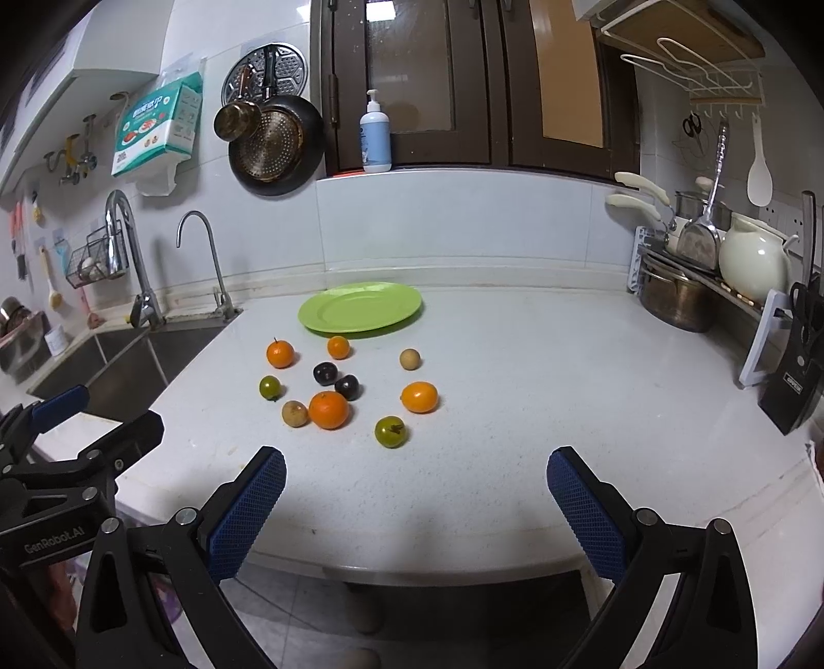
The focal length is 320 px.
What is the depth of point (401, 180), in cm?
55.9
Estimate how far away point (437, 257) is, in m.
0.642
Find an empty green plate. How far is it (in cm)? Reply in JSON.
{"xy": [361, 308], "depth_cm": 56.8}
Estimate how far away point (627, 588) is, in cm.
4.1
